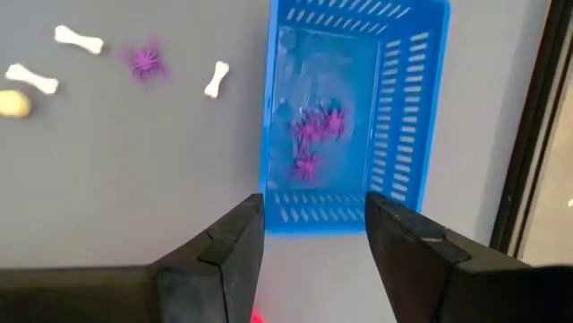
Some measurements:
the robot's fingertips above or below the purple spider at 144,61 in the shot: Below.
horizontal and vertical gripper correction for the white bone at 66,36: 15 centimetres left and 6 centimetres up.
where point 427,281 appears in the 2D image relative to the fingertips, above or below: Below.
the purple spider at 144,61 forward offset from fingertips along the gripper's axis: 11 centimetres.
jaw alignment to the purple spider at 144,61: 10 centimetres left and 5 centimetres up.
